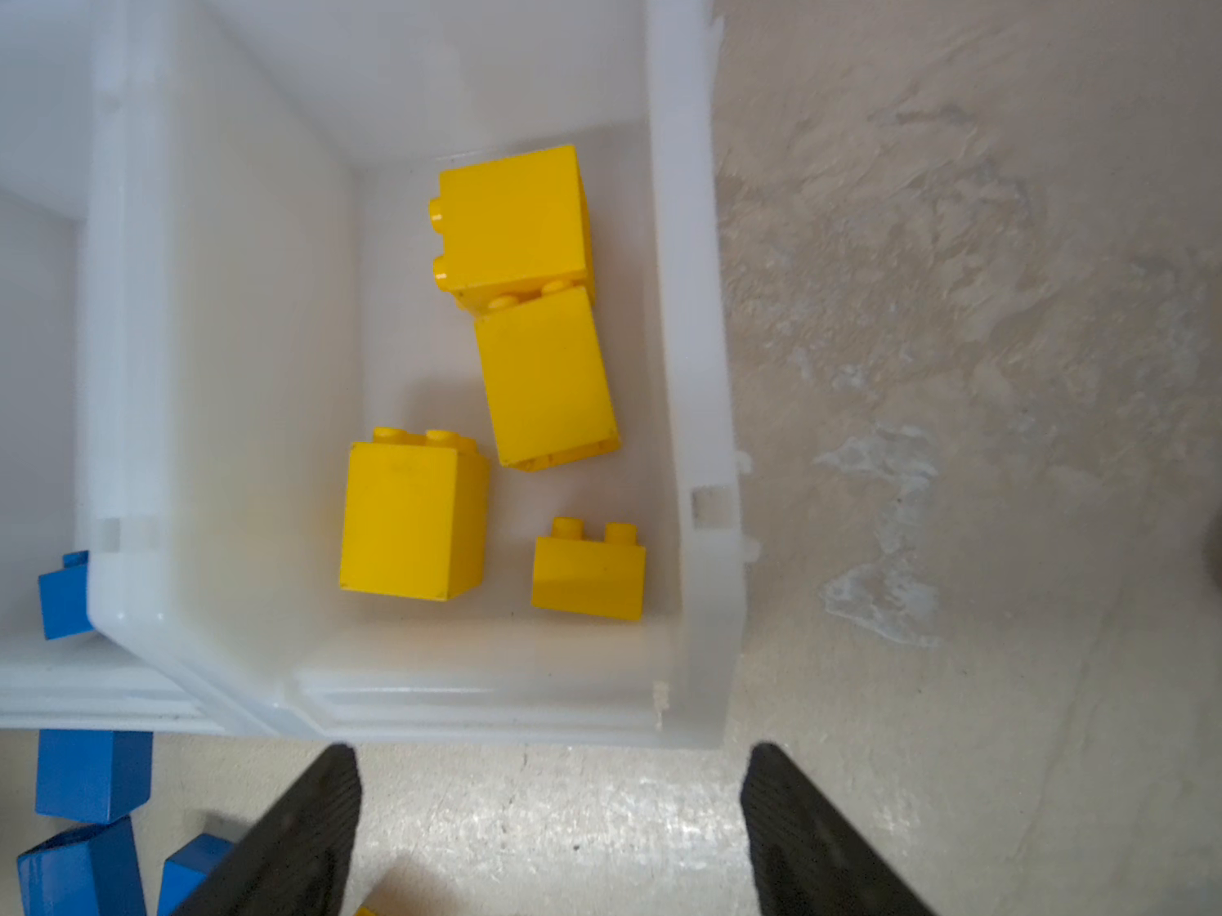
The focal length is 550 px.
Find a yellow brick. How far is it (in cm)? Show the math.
Position in the image: (508, 212)
Opposite edges: (443, 238), (588, 221)
Size in the image = √((588 − 443)² + (238 − 221)²) = 146 px
True size ≈ 4.0 cm
Distance from the camera = focal length × true size ÷ size in the image = 550 × 4.0 ÷ 146 = 15.1 cm
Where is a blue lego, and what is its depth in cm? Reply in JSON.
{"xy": [83, 903], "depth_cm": 19.2}
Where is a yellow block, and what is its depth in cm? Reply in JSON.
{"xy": [416, 508], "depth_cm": 14.8}
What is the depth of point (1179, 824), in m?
0.141
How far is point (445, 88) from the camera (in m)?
0.155
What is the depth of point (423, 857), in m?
0.181
